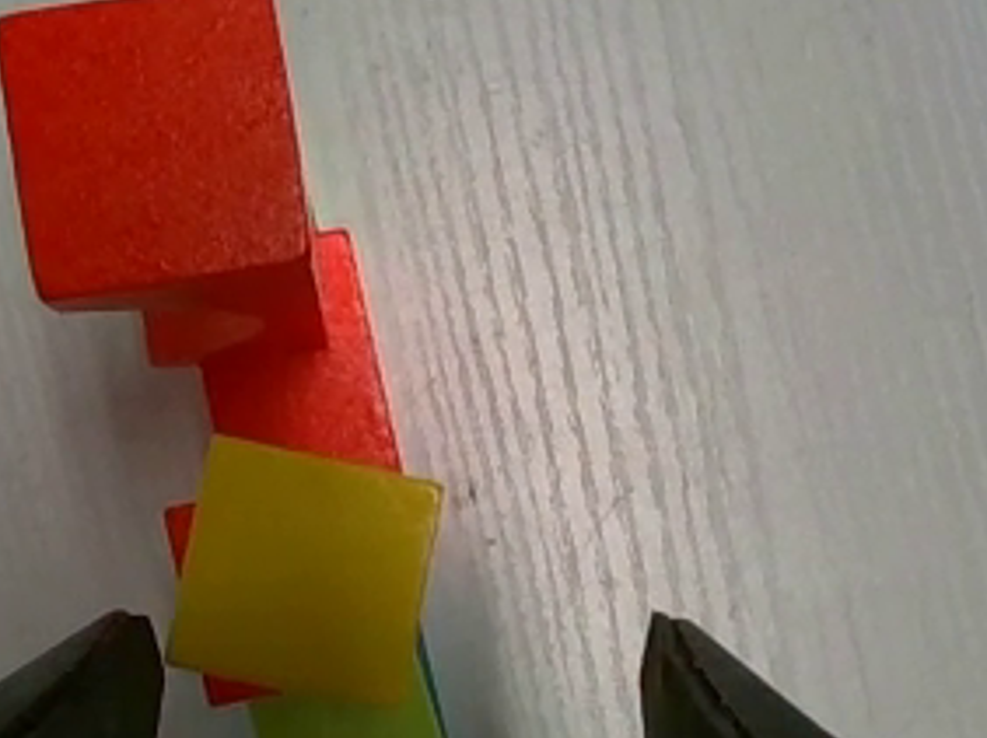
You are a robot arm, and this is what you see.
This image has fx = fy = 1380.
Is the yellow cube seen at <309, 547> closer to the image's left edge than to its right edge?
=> Yes
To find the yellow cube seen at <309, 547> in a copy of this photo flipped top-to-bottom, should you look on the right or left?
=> Left
